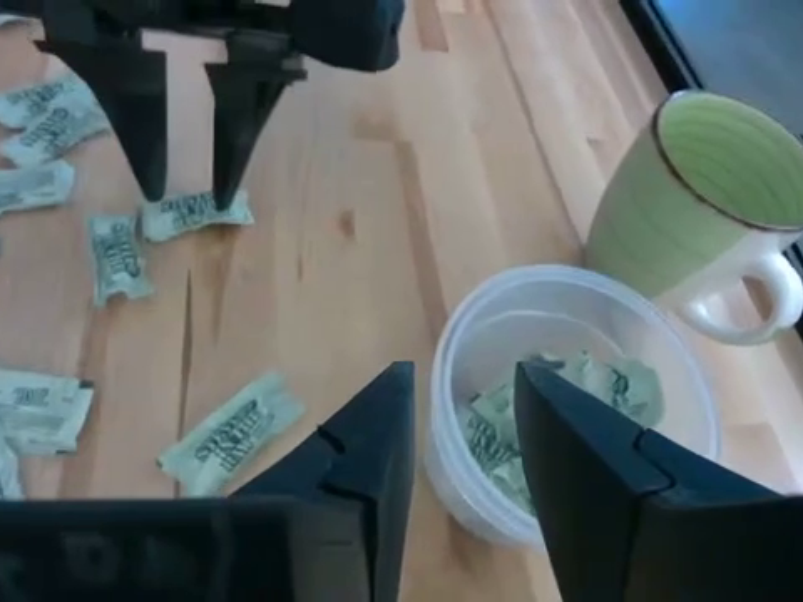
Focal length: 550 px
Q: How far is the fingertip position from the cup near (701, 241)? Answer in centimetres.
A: Looks like 17.9 cm.
